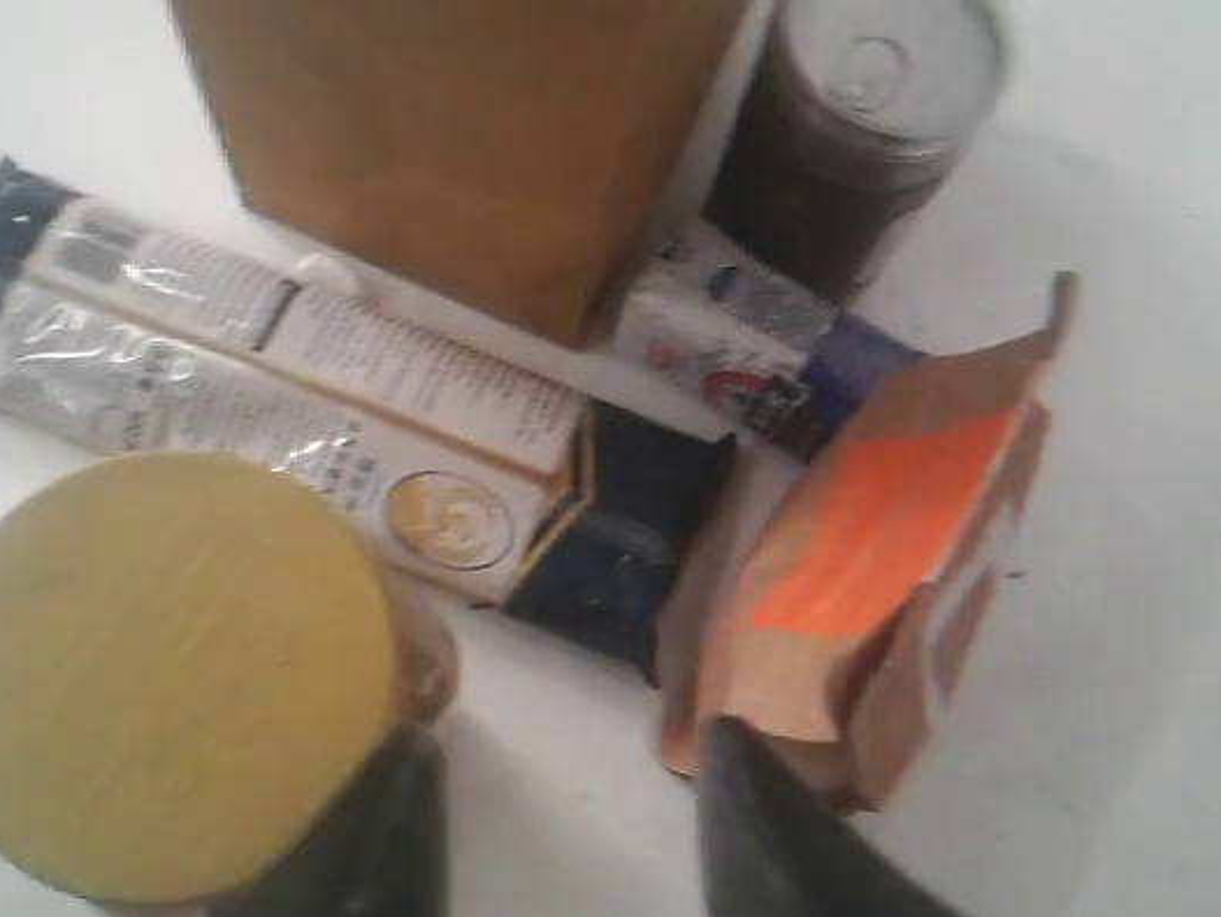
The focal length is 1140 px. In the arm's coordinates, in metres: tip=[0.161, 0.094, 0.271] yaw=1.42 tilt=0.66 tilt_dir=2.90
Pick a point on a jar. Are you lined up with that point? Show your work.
Jar: at (156, 660)
Where the gripper would land if lowered vertically: (473, 851)
Error right in the picture ≈ -0.070 m
Error up in the picture ≈ 0.035 m
Picture right, in the arm's axes = (cos(yaw), sin(yaw)) = (cos(1.42), sin(1.42)) = (0.150, 0.989)
Picture up, in the arm's axes = (-sin(yaw), cos(yaw)) = (-0.989, 0.150)
Move = error right * picture right + error up * picture up = -0.070 * (0.150, 0.989) + 0.035 * (-0.989, 0.150) = (-0.045, -0.064) m
Target = tip + move = (0.161, 0.094) + (-0.045, -0.064) = (0.116, 0.030) m
Length of the move = sqrt((-0.045)^2 + (-0.064)^2) = 0.078 m
Lined up (within 0.02 m)? 0.078 >= 0.02, so no
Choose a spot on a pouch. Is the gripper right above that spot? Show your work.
Pouch: at (890, 546)
Where the gripper would land if lowered vertically: (473, 851)
Error right in the picture ≈ 0.088 m
Error up in the picture ≈ 0.067 m
Picture right, in the arm's axes = (cos(yaw), sin(yaw)) = (cos(1.42), sin(1.42)) = (0.150, 0.989)
Picture up, in the arm's axes = (-sin(yaw), cos(yaw)) = (-0.989, 0.150)
Move = error right * picture right + error up * picture up = 0.088 * (0.150, 0.989) + 0.067 * (-0.989, 0.150) = (-0.053, 0.097) m
Target = tip + move = (0.161, 0.094) + (-0.053, 0.097) = (0.108, 0.191) m
Length of the move = sqrt((-0.053)^2 + 0.097^2) = 0.111 m
Lined up (within 0.02 m)? 0.111 >= 0.02, so no
